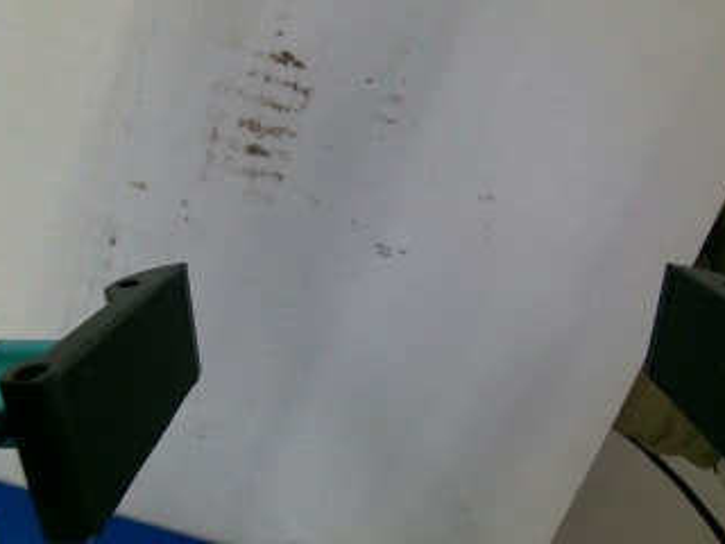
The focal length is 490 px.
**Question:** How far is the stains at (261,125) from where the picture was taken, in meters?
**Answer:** 0.240 metres

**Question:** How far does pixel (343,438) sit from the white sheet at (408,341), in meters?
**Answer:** 0.068 metres

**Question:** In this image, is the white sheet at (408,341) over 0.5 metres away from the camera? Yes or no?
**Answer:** no

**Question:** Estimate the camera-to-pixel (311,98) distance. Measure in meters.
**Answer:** 0.238 metres

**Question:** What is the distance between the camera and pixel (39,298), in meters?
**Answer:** 0.255 metres

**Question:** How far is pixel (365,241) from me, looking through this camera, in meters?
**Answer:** 0.254 metres

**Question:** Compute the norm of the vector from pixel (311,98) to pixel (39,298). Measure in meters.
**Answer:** 0.171 metres

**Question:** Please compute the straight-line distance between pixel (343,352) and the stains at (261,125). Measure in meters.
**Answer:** 0.123 metres

